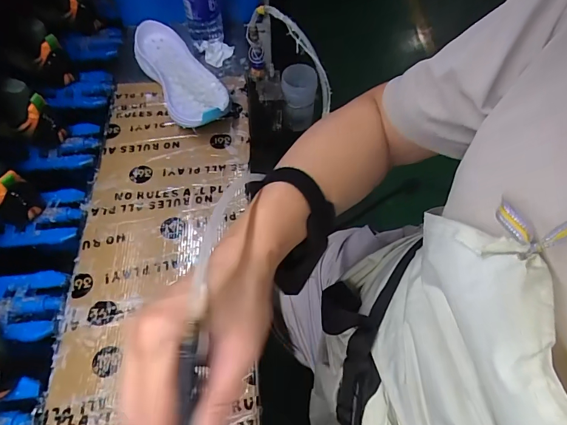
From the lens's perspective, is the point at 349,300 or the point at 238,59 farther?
the point at 238,59

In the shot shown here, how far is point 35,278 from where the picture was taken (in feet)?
1.77

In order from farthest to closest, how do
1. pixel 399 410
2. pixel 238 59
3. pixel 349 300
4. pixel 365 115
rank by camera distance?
1. pixel 238 59
2. pixel 349 300
3. pixel 365 115
4. pixel 399 410

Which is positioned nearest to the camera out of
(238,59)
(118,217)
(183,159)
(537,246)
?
(537,246)

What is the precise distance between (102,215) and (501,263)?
510 mm

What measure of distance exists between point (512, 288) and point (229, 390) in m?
0.16

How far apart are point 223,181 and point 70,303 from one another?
259 mm

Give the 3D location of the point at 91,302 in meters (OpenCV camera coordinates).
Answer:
(-0.244, 0.114, 0.477)

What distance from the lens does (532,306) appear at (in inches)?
7.27

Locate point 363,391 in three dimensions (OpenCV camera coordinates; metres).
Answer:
(0.070, 0.156, 0.327)

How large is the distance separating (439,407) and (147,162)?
51.4cm

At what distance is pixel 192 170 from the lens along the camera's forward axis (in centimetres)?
58.4

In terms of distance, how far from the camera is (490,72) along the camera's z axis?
0.815ft

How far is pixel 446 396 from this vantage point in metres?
0.26

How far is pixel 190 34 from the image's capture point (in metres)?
0.76

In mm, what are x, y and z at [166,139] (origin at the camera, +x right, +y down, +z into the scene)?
(-195, -121, 625)

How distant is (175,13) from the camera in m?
0.73

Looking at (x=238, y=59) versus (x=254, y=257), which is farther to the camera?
(x=238, y=59)

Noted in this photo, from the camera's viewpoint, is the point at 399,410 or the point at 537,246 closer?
the point at 537,246

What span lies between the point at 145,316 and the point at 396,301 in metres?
0.24

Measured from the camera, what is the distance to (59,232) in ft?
1.91

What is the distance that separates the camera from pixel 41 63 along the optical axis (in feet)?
2.26

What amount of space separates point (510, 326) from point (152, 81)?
692 mm
